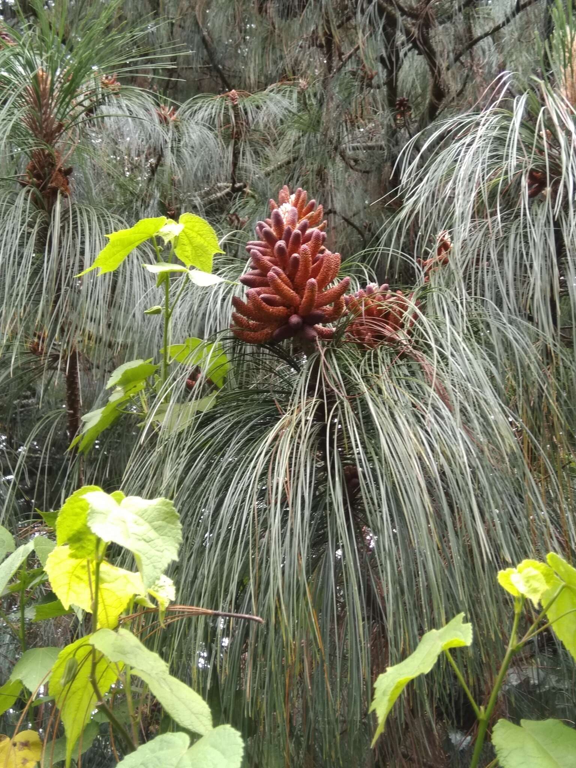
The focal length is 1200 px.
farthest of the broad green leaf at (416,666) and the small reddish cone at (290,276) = small reddish cone
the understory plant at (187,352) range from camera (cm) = 99
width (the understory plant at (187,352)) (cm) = 12
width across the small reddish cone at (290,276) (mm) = 79
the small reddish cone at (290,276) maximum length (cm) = 12
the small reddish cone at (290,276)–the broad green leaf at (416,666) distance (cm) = 36
